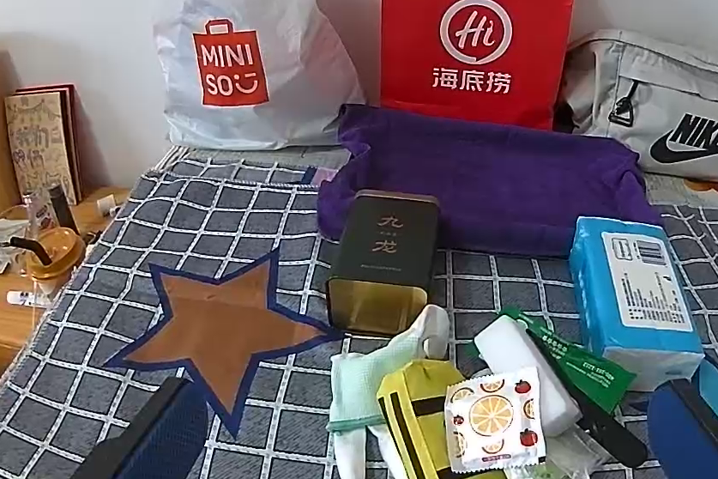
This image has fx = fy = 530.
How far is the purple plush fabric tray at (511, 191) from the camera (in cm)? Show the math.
Actual size: about 34.8 cm
Opposite edges: (339, 171), (647, 199)
Apparent size = sqrt((647 - 339)^2 + (199 - 171)^2) = 309 px
Distance from the camera = focal length * actual size / apparent size = 530 * 34.8 / 309 = 59.7 cm
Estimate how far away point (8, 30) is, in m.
0.67
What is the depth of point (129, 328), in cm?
39.8
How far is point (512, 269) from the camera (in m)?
0.51
